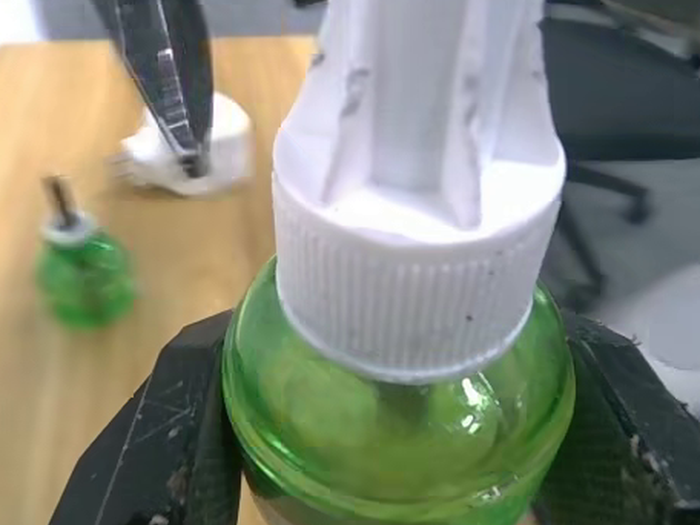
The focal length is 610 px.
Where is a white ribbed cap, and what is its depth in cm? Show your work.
Pixel: (419, 174)
Opposite edges: (275, 145), (559, 145)
Apparent size = 559 − 275 = 284 px
Physical size ≈ 2.7 cm
Distance from the camera = focal length × physical size / apparent size = 610 × 2.7 / 284 = 5.8 cm
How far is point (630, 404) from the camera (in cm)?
6.5
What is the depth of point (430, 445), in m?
0.06
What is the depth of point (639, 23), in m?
0.09
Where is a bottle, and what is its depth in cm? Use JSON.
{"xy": [396, 367], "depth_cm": 5.7}
